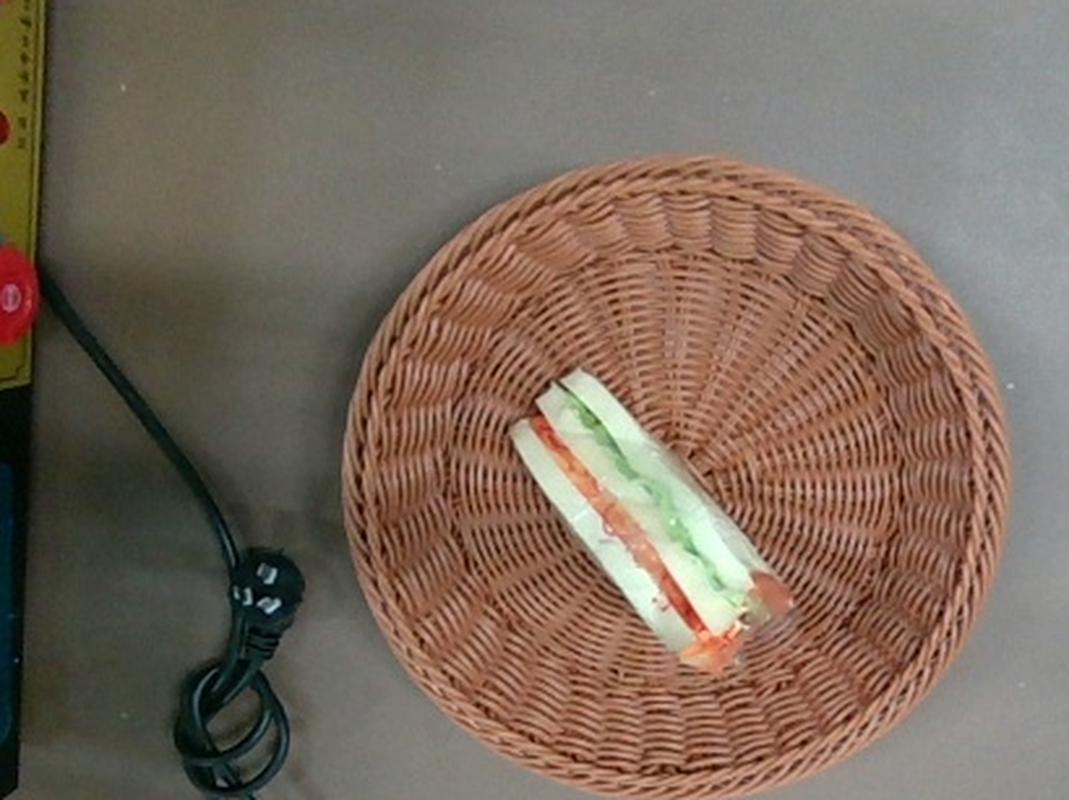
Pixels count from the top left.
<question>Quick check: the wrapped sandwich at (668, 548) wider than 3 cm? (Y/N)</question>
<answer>Y</answer>
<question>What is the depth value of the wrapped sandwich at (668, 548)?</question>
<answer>39.8 cm</answer>
